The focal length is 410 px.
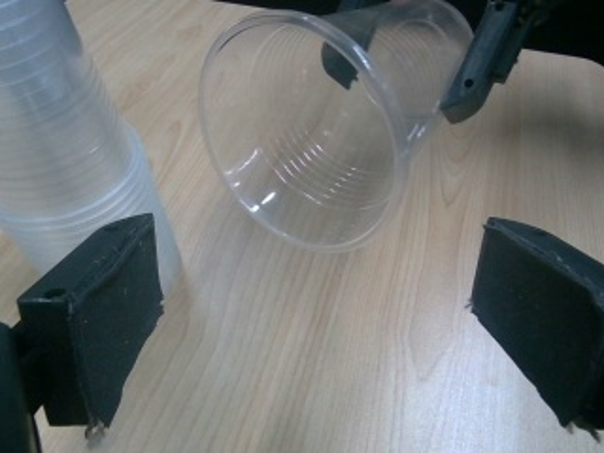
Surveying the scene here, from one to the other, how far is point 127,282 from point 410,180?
256 mm

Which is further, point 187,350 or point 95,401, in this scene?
point 187,350

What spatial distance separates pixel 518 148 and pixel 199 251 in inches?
10.20

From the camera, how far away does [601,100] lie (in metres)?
0.38

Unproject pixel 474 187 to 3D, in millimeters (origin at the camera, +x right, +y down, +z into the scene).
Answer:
(124, -28, 302)

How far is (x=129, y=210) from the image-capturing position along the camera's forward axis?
18.0cm

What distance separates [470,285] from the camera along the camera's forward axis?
0.25 m

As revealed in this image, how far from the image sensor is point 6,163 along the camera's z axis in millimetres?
140

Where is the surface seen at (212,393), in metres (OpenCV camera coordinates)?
(-0.046, 0.085, 0.205)

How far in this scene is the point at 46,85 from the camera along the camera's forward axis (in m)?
0.13

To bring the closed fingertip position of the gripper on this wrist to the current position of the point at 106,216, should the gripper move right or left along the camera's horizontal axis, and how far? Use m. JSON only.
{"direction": "left", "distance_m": 0.087}

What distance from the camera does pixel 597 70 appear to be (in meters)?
0.41

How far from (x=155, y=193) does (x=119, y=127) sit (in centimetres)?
4.2

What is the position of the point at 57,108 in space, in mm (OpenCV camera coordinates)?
(-86, -41, 138)

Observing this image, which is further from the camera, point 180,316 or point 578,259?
point 180,316

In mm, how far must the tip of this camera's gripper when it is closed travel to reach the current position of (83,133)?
103

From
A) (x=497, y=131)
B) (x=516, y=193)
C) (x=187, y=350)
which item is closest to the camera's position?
(x=187, y=350)

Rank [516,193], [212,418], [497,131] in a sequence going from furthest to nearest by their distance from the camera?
[497,131] > [516,193] > [212,418]

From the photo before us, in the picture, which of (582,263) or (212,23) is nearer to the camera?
(582,263)

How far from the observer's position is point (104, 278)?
71 millimetres

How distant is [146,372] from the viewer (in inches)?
8.28

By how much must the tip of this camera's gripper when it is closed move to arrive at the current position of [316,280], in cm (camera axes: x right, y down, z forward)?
(0.5, 2.5, 13.5)

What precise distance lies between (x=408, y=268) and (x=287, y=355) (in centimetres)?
9.2

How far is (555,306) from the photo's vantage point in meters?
0.08

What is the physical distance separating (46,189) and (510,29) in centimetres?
17.9

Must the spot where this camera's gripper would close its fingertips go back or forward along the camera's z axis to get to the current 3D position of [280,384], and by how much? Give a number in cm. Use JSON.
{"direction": "forward", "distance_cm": 9.5}

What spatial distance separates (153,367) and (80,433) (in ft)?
0.14
